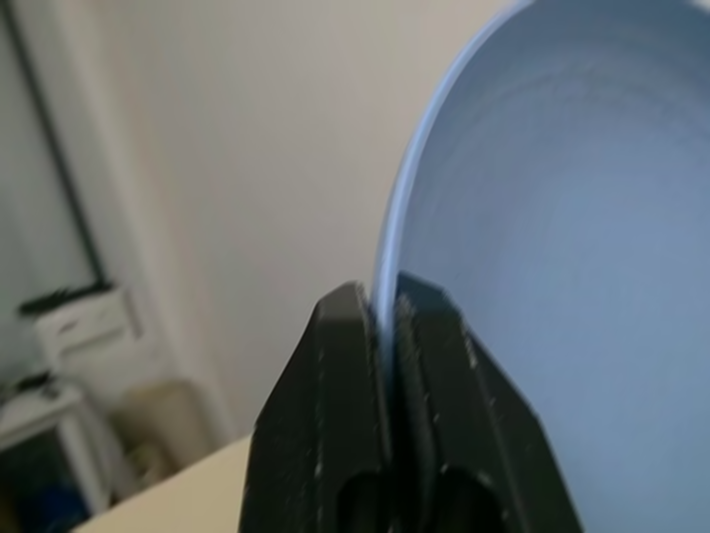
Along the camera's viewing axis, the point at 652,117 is one hundred fifty-seven millimetres out.
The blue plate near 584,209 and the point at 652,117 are thirty-eight millimetres apart.
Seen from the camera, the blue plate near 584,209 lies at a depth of one hundred forty-four millimetres.
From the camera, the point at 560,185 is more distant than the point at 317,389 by seventy-four millimetres.
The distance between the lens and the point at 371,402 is sixty-five millimetres.
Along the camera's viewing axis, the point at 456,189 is one hundred twenty-three millimetres out.
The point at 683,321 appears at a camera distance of one hundred fifty-six millimetres.
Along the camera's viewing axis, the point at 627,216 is one hundred fifty-one millimetres out.
